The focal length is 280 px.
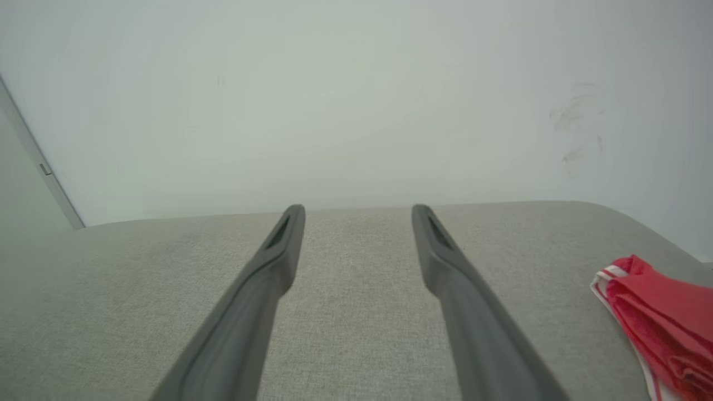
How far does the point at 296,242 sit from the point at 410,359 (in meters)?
0.182

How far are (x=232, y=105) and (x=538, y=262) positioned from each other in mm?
653

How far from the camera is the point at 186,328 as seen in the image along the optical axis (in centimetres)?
27.1

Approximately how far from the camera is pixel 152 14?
1.854ft

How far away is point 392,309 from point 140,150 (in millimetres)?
796

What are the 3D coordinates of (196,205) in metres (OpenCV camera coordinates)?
(-0.448, 0.020, 0.768)

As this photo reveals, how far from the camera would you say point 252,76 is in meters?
0.592

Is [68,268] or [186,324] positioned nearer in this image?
[186,324]

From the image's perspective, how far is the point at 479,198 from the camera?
0.642 meters

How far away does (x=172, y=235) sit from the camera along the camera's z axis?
470 mm

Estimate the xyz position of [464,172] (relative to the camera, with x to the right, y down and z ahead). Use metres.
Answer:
(0.249, -0.059, 0.622)

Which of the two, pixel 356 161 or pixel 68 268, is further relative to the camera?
pixel 356 161

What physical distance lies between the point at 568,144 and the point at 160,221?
865mm

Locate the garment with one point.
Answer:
(663, 311)

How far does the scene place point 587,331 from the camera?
225mm

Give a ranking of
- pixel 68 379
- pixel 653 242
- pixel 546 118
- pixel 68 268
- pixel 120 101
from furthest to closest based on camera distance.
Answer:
pixel 120 101
pixel 546 118
pixel 68 268
pixel 653 242
pixel 68 379

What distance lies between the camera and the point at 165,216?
31.70 inches

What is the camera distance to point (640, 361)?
19.6 centimetres
